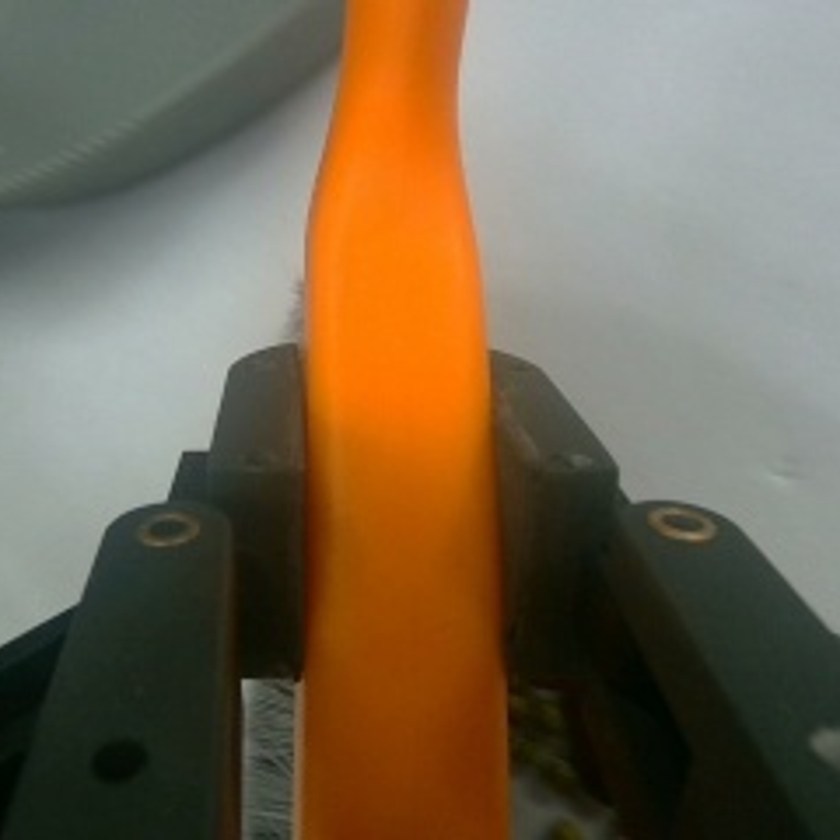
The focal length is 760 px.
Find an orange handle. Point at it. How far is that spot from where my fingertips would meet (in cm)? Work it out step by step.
Where the fingertips would meet: pixel (384, 464), depth ≈ 11.2 cm
Orange handle: pixel (400, 764), depth ≈ 7.5 cm
Forward = object depth - fingertip depth = 7.5 - 11.2 = -3.7 cm
Right of the fingertips ≈ -0.1 cm
Down from the fingertips ≈ 2.8 cm
Distance = √(forward² + right² + down²) = √((-3.7)² + (-0.1)² + 2.8²) = 4.6 cm
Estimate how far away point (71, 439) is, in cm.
17.7
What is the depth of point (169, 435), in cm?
16.8
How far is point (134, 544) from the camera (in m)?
0.07
